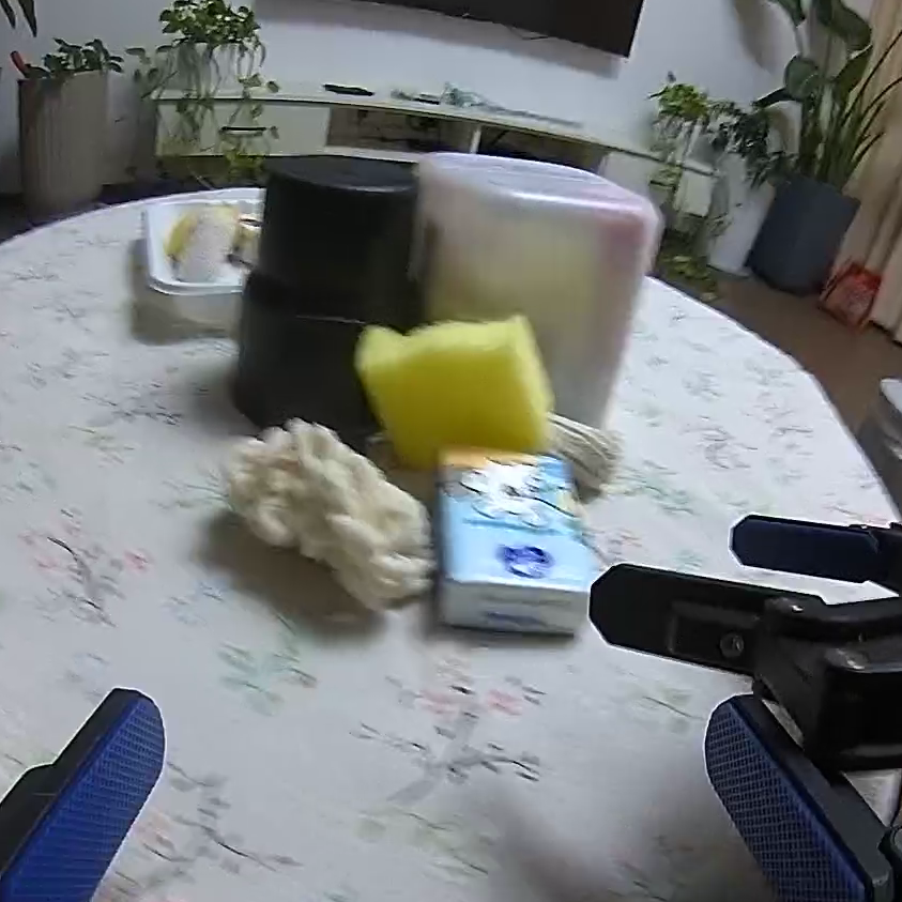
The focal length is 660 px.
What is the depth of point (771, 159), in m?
2.12
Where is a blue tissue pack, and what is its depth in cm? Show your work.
Pixel: (510, 529)
Edges: (438, 538), (589, 545)
Size in pixels = √((589 - 438)² + (545 - 538)²) = 151 px
Actual size ≈ 5.5 cm
Depth = focal length × actual size / size in pixels = 660 × 5.5 / 151 = 24.0 cm
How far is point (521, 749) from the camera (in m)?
0.19
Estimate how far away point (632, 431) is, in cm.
35.2
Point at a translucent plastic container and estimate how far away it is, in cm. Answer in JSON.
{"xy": [552, 244], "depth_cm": 26.1}
